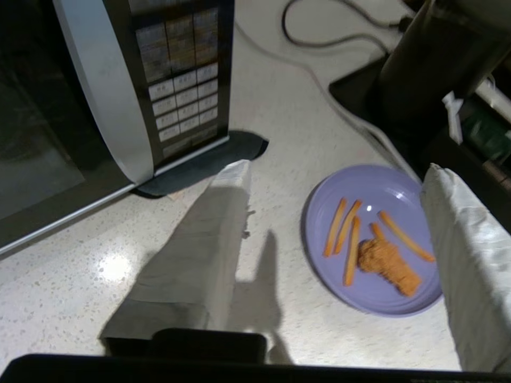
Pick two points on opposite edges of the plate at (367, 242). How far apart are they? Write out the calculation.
Physical size ≈ 17.3 cm
Endpoints: (353, 166), (382, 315)
Size in the image = sqrt((382 - 353)^2 + (315 - 166)^2) = 152 px
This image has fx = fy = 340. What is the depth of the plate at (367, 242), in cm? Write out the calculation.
Depth = focal length * physical size / size in the image = 340 * 17.3 / 152 = 38.7 cm
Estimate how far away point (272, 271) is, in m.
0.374
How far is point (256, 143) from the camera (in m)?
0.421
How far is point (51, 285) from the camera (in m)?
0.326
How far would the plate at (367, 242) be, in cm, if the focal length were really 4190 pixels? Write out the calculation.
Depth = focal length * physical size / size in the image = 4190 * 17.3 / 152 = 476.9 cm
